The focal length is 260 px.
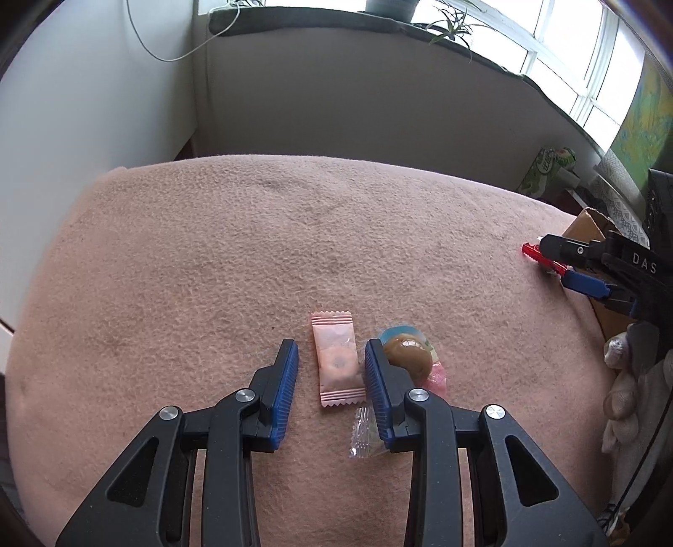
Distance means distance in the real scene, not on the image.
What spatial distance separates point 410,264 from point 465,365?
74 millimetres

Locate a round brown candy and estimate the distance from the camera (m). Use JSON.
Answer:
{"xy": [408, 358], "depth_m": 0.113}

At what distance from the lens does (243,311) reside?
132 mm

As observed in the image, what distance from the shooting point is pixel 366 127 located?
22.92 inches

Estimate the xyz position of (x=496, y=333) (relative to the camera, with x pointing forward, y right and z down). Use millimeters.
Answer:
(146, 111, 36)

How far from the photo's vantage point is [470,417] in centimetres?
6.8

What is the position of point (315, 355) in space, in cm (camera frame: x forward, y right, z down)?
(12.4, -0.8, 3.7)

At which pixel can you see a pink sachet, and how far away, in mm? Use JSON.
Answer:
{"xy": [337, 362], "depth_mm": 121}

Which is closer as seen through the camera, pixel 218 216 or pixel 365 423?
pixel 365 423

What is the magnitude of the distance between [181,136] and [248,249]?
1.634 feet

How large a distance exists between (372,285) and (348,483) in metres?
0.109

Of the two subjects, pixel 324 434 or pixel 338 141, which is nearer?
pixel 324 434

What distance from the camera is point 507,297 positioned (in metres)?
0.165

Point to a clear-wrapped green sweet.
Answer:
(364,434)

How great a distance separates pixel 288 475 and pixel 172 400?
0.064 meters

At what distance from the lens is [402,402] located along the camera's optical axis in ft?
0.243

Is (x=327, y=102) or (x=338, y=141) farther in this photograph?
(x=338, y=141)

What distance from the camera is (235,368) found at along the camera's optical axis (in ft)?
0.372

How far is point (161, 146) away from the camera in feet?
1.193

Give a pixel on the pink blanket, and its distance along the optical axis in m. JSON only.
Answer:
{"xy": [253, 253], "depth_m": 0.154}

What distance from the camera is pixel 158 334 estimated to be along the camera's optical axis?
0.115 m
